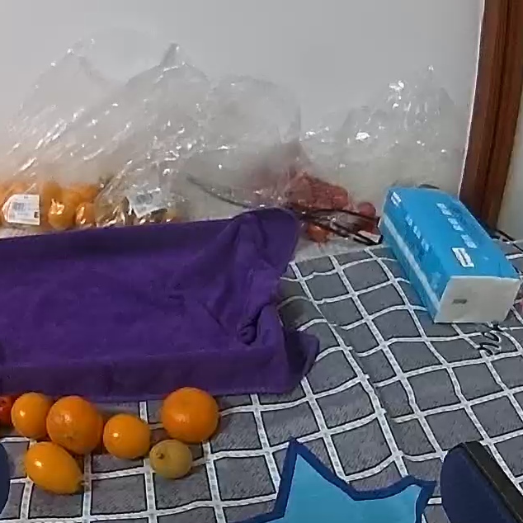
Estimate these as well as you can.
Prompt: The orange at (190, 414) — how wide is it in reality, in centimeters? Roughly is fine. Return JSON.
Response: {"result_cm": 4}

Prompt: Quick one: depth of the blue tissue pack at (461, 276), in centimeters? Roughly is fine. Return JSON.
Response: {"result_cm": 40}

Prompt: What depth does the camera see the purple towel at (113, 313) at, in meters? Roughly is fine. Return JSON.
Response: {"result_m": 0.46}

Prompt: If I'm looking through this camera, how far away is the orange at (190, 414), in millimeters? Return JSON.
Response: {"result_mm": 340}

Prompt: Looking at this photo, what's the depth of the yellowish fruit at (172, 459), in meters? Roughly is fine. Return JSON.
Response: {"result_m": 0.32}

